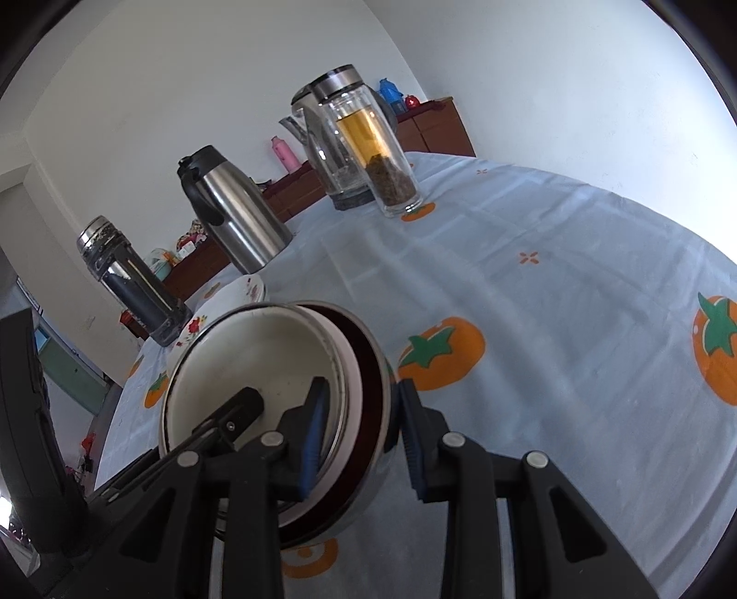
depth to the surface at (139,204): 193.0 cm.
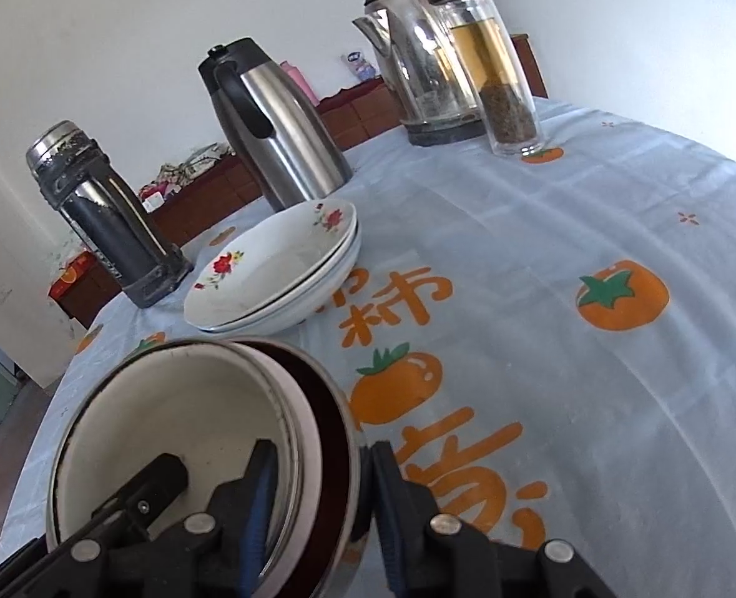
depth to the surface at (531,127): 36.5 cm.
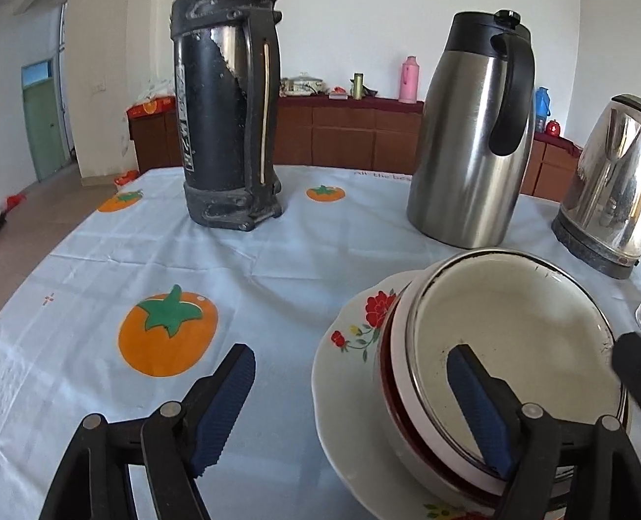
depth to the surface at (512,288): 12.9 cm.
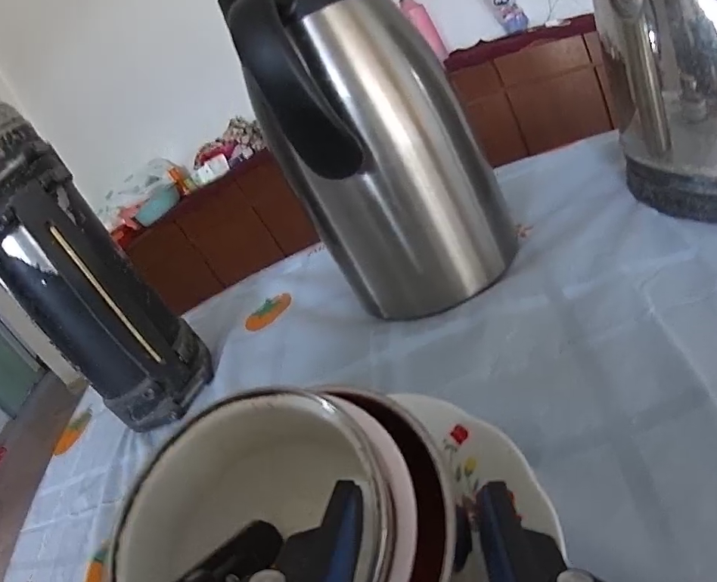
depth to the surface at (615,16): 23.1 cm.
